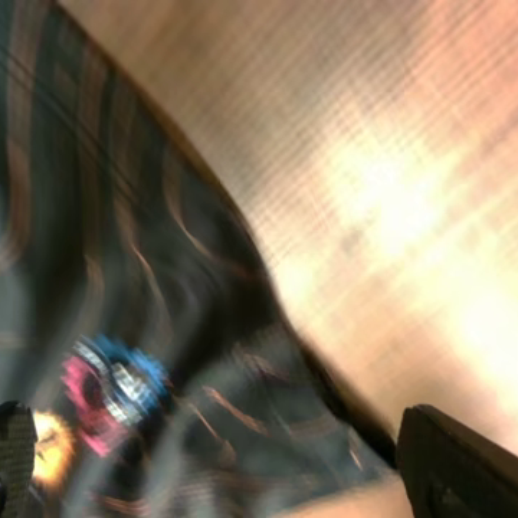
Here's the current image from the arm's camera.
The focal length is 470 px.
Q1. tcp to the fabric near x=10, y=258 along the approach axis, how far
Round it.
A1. About 2 in along the axis.

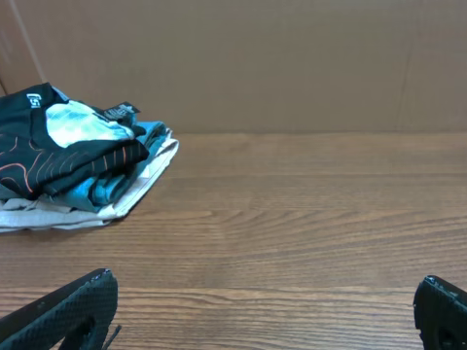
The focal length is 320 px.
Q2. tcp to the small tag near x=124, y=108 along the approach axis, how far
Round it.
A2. About 15 in along the axis.

